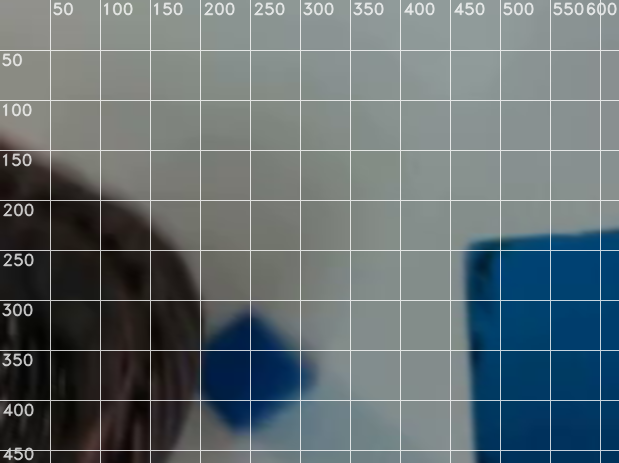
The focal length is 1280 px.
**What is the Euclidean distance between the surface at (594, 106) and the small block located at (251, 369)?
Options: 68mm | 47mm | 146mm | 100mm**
146mm

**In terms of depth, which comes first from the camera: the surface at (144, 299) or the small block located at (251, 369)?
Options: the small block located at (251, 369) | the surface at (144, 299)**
the surface at (144, 299)

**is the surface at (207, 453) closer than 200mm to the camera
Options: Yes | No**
No

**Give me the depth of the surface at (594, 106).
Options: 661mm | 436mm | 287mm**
436mm

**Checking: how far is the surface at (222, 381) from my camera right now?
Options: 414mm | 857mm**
414mm

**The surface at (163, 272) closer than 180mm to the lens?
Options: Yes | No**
No

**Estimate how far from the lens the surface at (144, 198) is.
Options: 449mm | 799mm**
449mm

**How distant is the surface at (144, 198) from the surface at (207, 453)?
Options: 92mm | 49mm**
92mm

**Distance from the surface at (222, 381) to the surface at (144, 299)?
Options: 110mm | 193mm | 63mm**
110mm

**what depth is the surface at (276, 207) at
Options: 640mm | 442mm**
442mm

